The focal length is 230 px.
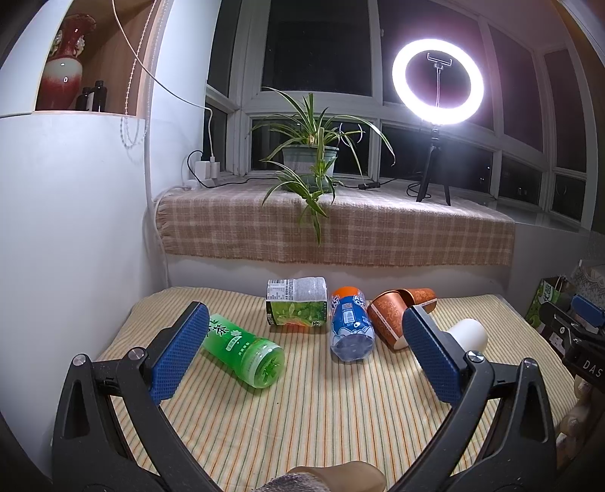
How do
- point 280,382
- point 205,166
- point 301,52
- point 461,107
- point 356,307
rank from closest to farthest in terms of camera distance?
point 280,382
point 356,307
point 461,107
point 205,166
point 301,52

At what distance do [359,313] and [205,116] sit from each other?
0.776m

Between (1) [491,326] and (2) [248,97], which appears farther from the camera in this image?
(2) [248,97]

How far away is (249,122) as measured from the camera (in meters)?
1.058

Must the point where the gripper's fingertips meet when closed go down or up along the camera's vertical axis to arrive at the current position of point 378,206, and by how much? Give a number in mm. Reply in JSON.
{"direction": "up", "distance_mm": 100}

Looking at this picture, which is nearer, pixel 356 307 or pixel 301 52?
pixel 356 307

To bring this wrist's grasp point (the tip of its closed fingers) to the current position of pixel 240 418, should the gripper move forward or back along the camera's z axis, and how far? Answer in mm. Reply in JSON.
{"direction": "forward", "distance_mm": 73}

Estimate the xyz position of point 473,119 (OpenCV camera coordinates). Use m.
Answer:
(1.057, -0.748, 1.015)

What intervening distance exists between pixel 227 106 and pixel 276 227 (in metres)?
0.757

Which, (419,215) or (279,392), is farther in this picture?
(419,215)

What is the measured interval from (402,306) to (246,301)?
287mm

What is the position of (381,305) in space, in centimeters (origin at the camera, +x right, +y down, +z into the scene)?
(12.5, 10.5, 34.9)

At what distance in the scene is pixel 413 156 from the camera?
1117 millimetres

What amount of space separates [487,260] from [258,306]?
574mm

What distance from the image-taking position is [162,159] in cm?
47.6

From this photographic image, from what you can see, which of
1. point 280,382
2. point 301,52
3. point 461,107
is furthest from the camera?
point 301,52

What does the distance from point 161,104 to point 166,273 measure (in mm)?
420

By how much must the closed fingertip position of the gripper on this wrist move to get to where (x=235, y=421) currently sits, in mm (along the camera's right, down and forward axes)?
(-77, 172, 67)

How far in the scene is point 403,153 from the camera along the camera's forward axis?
1.112 metres

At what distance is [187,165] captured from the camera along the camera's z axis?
1.969 ft

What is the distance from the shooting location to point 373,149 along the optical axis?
3.577 ft

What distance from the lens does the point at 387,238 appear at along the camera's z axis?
458mm

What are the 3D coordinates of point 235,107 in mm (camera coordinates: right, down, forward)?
(-329, -646, 972)

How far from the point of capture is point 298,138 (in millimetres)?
516

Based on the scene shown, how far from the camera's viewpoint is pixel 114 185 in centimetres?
33.2

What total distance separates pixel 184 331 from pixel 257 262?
1.344 ft

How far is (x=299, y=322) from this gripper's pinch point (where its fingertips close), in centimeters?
23.7
